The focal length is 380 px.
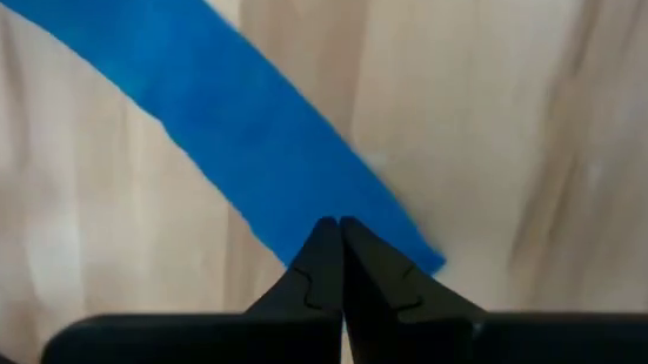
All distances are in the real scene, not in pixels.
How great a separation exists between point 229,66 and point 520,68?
9.0cm

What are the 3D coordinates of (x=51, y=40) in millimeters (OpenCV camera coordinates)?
(-120, -63, 159)

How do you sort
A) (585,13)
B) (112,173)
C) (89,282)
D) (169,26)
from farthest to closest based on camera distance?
(89,282) > (112,173) > (169,26) > (585,13)

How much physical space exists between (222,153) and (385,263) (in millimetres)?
87

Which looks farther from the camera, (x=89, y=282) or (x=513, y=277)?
(x=89, y=282)

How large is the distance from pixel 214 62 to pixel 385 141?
6.7 cm

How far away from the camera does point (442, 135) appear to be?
113mm

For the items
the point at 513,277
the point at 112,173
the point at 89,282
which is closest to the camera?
the point at 513,277

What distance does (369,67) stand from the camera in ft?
0.377

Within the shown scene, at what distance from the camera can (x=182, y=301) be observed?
0.163 metres

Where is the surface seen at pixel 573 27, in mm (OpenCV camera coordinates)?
(61, -38, 95)

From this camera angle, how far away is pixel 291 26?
0.120 metres

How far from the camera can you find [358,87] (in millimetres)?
118

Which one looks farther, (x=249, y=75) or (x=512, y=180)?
(x=249, y=75)

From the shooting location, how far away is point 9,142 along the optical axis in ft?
0.602

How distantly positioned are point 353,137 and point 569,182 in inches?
2.37

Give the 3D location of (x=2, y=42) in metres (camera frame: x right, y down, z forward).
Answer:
(-0.153, -0.066, 0.170)

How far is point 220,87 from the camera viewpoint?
0.444ft

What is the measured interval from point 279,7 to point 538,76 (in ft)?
0.255

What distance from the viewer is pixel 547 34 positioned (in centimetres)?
9.8

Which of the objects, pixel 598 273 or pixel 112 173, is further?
pixel 112 173

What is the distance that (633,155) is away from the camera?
97 millimetres

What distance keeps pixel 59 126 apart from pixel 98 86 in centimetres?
3.4
